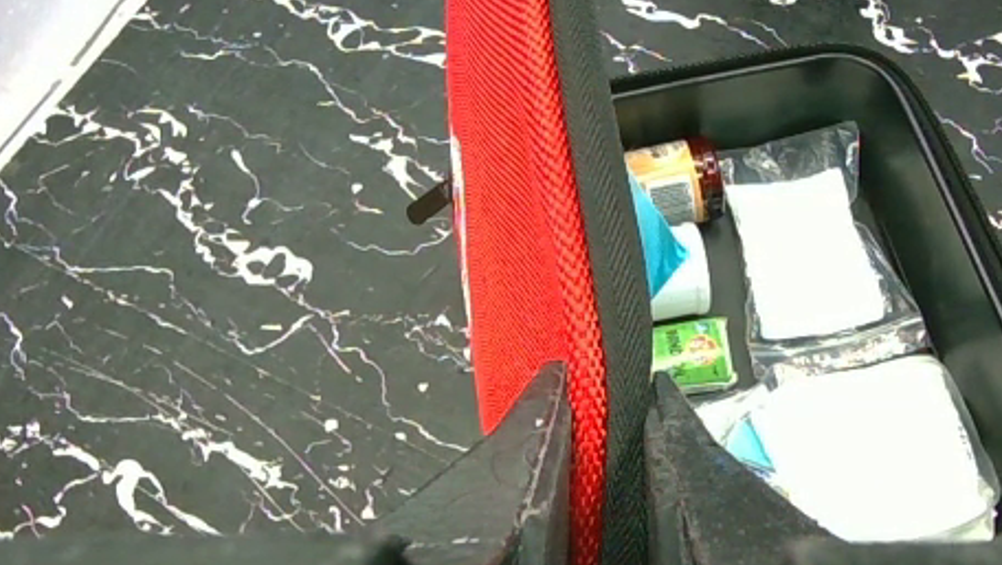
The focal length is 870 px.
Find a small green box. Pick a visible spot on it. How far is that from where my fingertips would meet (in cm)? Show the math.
Where the fingertips would meet: pixel (611, 392), depth ~ 14.9 cm
Small green box: pixel (693, 346), depth ~ 41.4 cm
Forward = object depth - fingertip depth = 41.4 - 14.9 = 26.5 cm
Right of the fingertips ~ 3.6 cm
Down from the fingertips ~ 1.2 cm
Total distance = sqrt(forward**2 + right**2 + down**2) = sqrt(26.5**2 + 3.6**2 + 1.2**2) = 26.8 cm
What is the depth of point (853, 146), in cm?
44.8
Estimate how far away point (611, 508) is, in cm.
11.6
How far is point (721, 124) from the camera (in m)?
0.447
